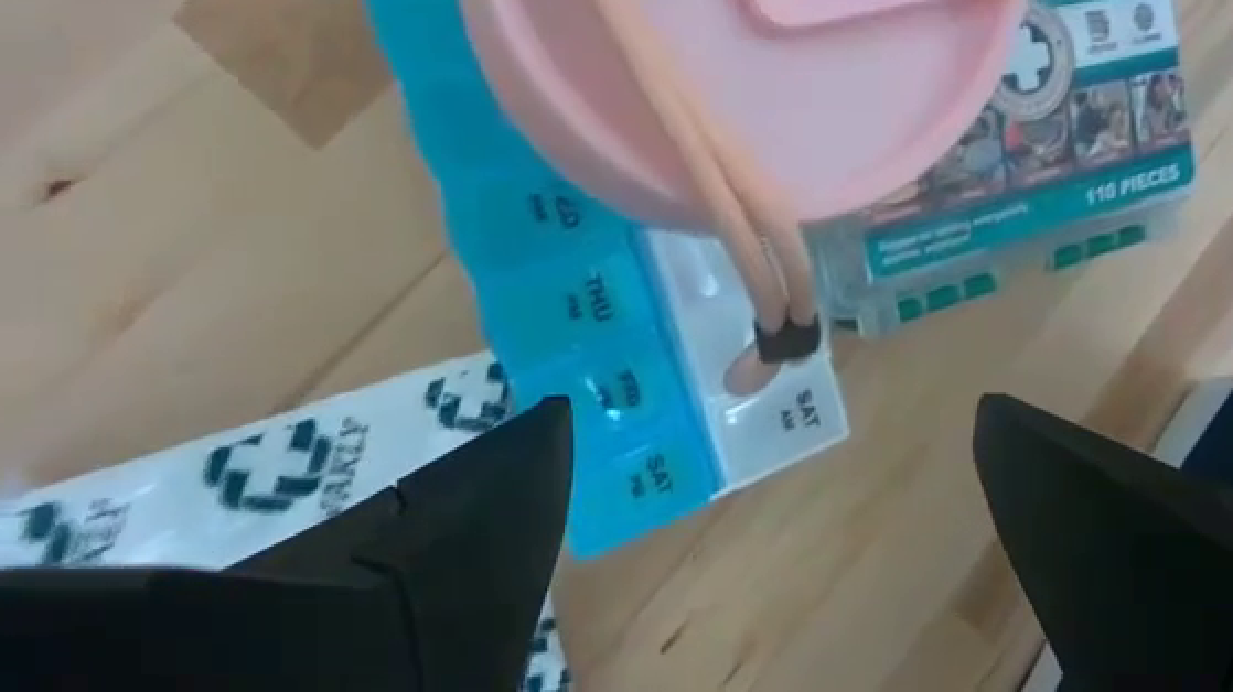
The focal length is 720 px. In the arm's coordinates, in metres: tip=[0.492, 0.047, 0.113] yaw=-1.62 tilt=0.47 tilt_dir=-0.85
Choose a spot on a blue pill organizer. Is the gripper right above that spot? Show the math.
Blue pill organizer: pixel (563, 318)
Spot straight below the gripper: (632, 355)
Gap right in the image ≈ -0.019 m
Gap up in the image ≈ 0.010 m
Image right, in the arm's axes = (cos(yaw), sin(yaw)) = (cos(-1.62), sin(-1.62)) = (-0.049, -0.999)
Image up, in the arm's axes = (-sin(yaw), cos(yaw)) = (0.999, -0.049)
Move = gap right × image right + gap up × image up = -0.019 × (-0.049, -0.999) + 0.010 × (0.999, -0.049) = (0.011, 0.018) m
Goal = tip + move = (0.492, 0.047) + (0.011, 0.018) = (0.503, 0.065) m
Distance to move = √(0.011² + 0.018²) = 0.021 m
Lined up (within 0.02 m)? 0.021 ≥ 0.02, so no
